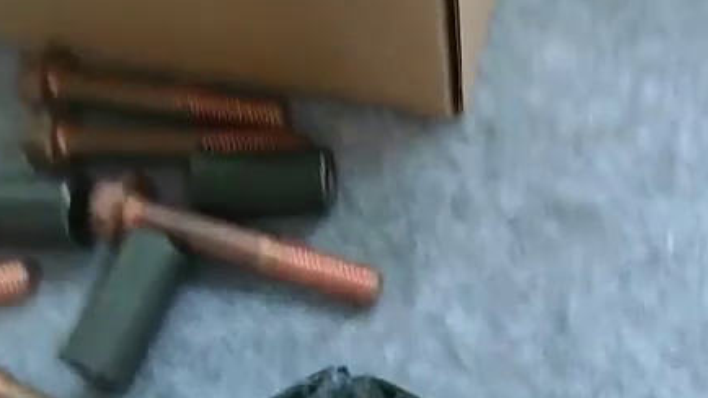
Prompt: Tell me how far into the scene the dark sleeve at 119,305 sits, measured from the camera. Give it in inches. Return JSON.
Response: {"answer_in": 6.9}

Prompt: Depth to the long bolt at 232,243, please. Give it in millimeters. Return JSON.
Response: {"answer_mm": 185}

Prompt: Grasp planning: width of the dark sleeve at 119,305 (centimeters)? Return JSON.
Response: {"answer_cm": 1.9}

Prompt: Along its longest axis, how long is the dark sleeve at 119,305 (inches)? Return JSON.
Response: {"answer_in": 1.5}

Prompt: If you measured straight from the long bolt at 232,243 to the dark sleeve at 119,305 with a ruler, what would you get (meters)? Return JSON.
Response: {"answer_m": 0.030}

